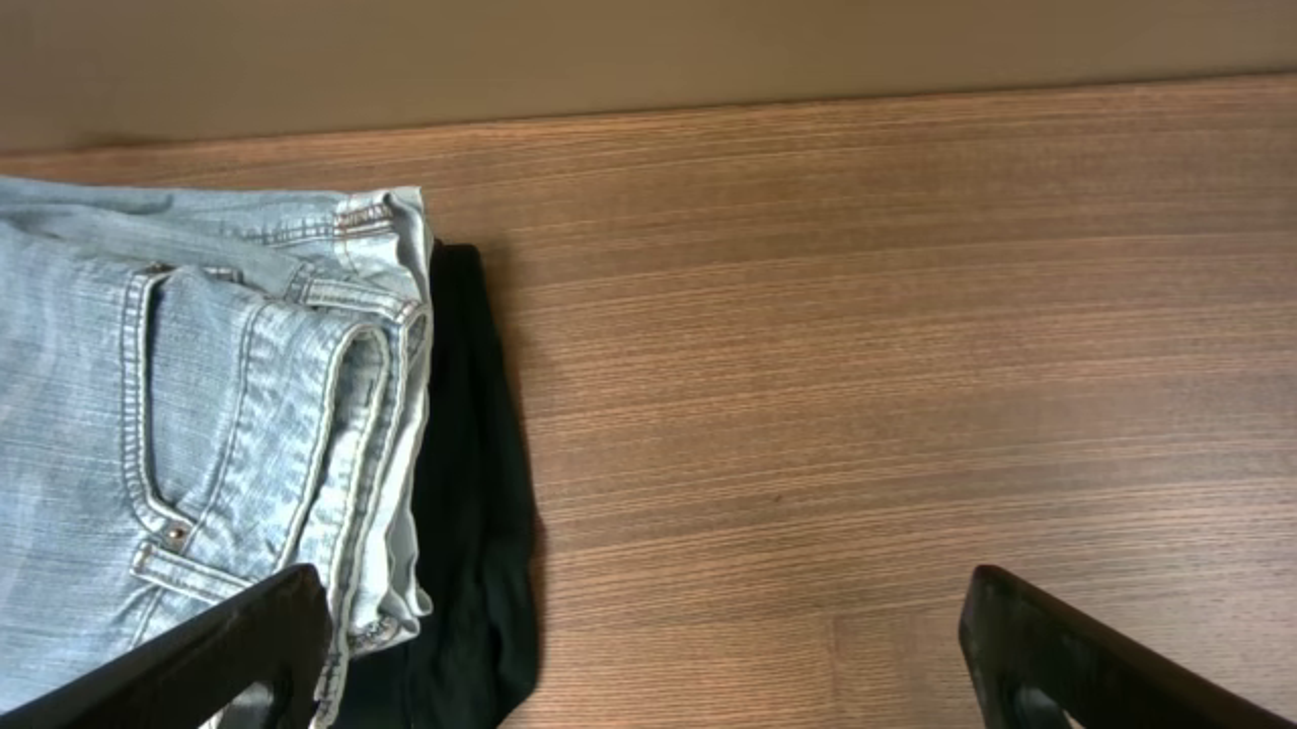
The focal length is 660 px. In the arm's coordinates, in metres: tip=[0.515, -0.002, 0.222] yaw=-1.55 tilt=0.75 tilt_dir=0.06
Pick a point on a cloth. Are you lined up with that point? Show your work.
Cloth: pixel (452, 679)
Where the gripper would land if lowered vertically: (661, 575)
Gap right in the picture ~ -0.088 m
Gap up in the picture ~ -0.043 m
Picture right, in the arm's axes = (cos(yaw), sin(yaw)) = (cos(-1.55), sin(-1.55)) = (0.021, -1.000)
Picture up, in the arm's axes = (-sin(yaw), cos(yaw)) = (1.000, 0.021)
Move = gap right * picture right + gap up * picture up = -0.088 * (0.021, -1.000) + (-0.043) * (1.000, 0.021) = (-0.045, 0.087) m
New position = tip + move = (0.515, -0.002) + (-0.045, 0.087) = (0.470, 0.085) m
Distance to move = sqrt((-0.045)**2 + 0.087**2) = 0.098 m
Lined up (within 0.02 m)? 0.098 >= 0.02, so no
